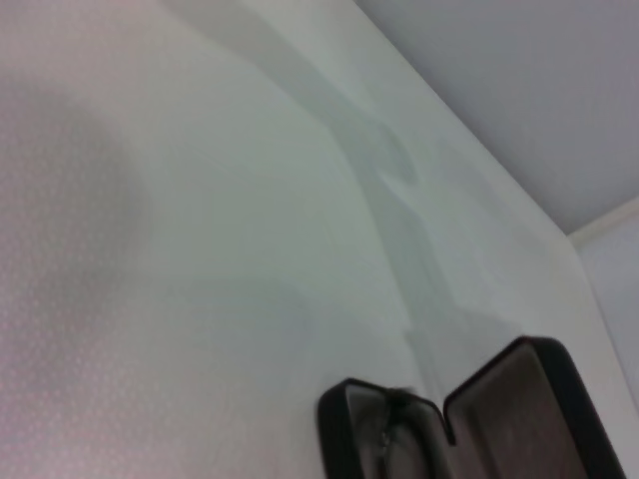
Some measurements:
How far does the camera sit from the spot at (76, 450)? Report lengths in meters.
0.133 meters

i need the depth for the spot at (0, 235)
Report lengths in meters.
0.143 meters

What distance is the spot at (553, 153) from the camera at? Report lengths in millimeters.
504 millimeters

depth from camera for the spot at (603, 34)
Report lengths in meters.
0.436 meters

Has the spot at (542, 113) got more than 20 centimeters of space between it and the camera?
yes

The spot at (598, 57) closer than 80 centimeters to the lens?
yes

